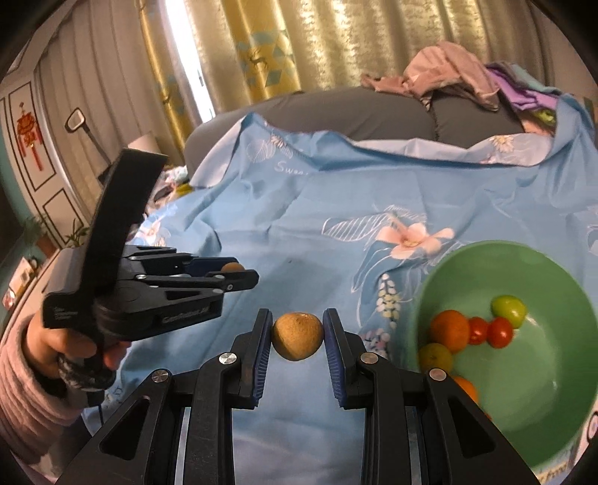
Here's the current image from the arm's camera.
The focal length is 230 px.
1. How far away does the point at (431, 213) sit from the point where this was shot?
The point at (431, 213) sits about 31.5 cm away.
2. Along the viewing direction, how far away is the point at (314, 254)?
31.6 cm.
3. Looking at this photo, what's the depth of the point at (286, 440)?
I'd estimate 12.8 cm.
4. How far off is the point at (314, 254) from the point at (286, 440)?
Approximately 23.4 cm.
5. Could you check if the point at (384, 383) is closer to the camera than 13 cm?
Yep
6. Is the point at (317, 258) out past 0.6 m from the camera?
Nope
